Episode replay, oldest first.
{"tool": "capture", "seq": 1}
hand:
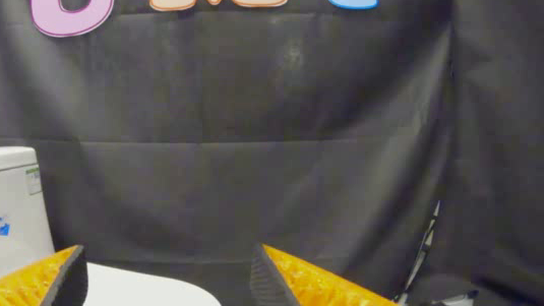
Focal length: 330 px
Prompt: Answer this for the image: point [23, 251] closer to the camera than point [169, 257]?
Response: yes

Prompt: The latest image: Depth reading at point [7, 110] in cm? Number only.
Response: 66.8

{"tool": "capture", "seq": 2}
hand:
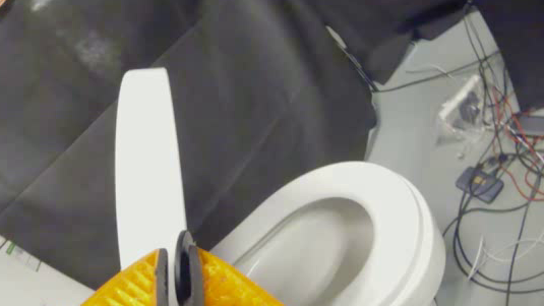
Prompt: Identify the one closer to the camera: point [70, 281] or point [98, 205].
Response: point [70, 281]

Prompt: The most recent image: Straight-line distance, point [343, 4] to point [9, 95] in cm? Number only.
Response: 101.5

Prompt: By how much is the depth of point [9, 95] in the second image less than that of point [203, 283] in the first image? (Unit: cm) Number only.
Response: 34.5

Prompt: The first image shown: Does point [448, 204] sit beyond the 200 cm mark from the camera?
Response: no

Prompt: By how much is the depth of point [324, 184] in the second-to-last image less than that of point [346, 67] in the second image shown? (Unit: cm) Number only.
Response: 22.1

